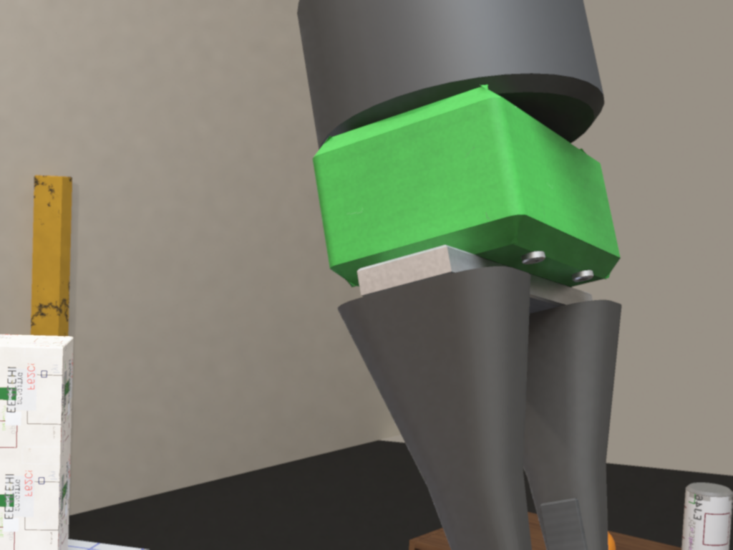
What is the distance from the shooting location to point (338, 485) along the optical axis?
14.985 feet

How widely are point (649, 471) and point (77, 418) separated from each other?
244.1 cm

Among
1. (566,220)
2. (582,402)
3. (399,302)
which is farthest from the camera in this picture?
(582,402)

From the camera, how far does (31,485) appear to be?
2.915 feet

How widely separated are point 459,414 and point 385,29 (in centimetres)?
8.5

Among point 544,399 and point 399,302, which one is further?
point 544,399

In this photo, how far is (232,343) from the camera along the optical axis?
458.6cm

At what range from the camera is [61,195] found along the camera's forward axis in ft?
12.365

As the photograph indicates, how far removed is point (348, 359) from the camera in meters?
5.185

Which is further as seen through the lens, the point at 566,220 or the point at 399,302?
the point at 566,220

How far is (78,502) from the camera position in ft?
13.269

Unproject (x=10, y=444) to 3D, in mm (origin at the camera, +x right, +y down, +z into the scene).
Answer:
(-266, 127, 884)

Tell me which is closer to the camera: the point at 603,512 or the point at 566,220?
the point at 566,220

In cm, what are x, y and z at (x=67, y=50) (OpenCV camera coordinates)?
(-97.4, -73.1, 385.1)

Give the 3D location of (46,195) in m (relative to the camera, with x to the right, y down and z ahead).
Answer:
(-1.023, -0.253, 3.781)

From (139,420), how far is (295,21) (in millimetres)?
1693

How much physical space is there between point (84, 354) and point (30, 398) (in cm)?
321.3

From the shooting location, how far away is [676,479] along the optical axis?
193.68 inches

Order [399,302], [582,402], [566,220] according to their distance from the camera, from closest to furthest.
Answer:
1. [399,302]
2. [566,220]
3. [582,402]

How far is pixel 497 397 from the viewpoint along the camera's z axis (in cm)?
22.9

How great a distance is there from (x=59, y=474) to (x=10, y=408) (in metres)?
0.062

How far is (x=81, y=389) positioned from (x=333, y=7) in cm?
389.6

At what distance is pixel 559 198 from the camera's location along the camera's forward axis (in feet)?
0.848
